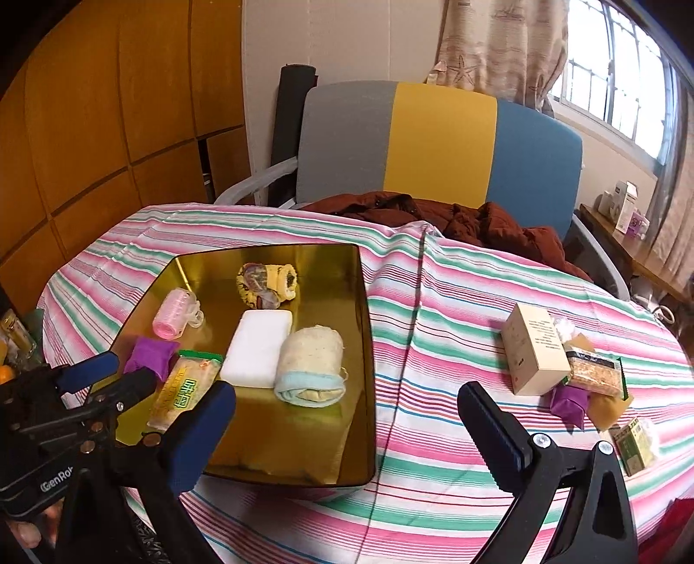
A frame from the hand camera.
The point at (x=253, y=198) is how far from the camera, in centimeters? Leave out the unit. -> 148.1
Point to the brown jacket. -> (x=455, y=217)
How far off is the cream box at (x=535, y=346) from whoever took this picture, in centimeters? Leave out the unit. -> 22.5
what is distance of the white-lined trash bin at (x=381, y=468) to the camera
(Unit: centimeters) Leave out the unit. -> not in frame
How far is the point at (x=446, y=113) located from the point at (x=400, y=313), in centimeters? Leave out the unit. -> 85.0
